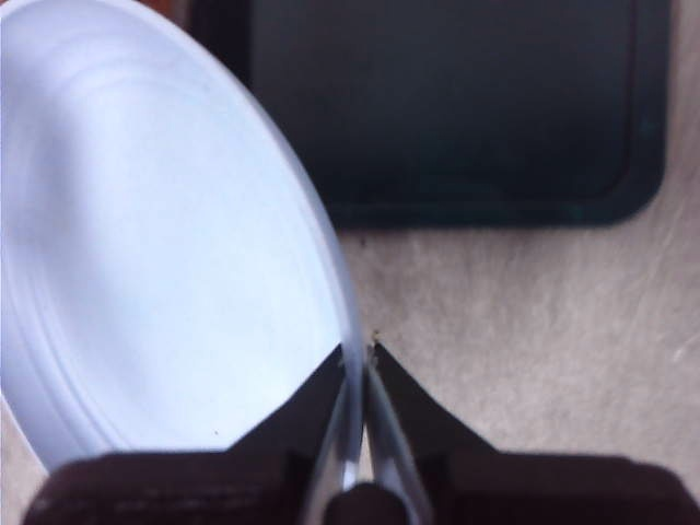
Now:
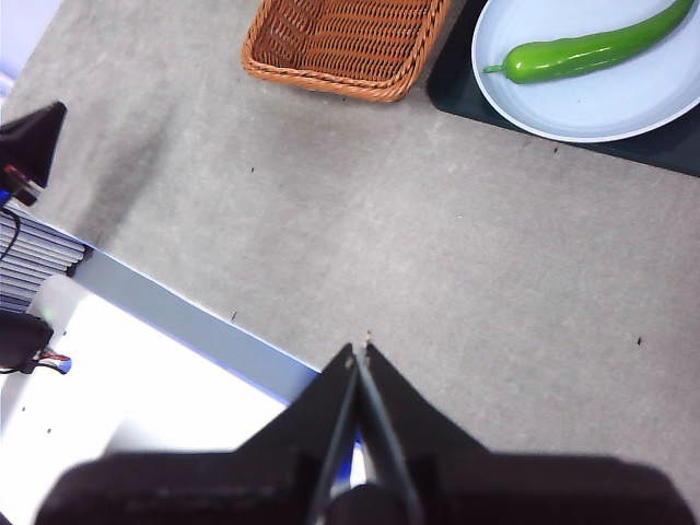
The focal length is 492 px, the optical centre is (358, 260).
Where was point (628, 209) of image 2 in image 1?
[491, 316]
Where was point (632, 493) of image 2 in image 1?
on the gripper
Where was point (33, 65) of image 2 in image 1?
out of view
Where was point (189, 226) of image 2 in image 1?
[20, 464]
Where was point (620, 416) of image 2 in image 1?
out of view
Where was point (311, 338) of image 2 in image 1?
out of view
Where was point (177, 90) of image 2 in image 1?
out of view
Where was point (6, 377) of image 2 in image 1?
out of view
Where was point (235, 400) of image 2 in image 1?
out of view
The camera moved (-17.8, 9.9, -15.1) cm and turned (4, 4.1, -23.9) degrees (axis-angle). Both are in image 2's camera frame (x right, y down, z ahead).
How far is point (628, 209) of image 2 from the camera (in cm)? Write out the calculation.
Same point in image 1: (491, 316)
Lens distortion: small
Without the rotation = (491, 316) rotated by (-4, -4.1, 23.9) degrees = (416, 391)
Parallax in x = 416 − 628 = -212 px
Pixels from centre = 416 − 358 = 58 px
Depth = (focal length × move right − pixels from centre × move ahead) / parallax = (492 × (-17.8) − 58 × (-15.1)) / (-212) = (-8757.6 − (-875.8)) / (-212) = -7881.8 / (-212) = 37.2 cm
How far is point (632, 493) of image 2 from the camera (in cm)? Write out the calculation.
Same point in image 1: it moves with the camera, so can't triangulate
Estimated depth ≈ 5.3 cm
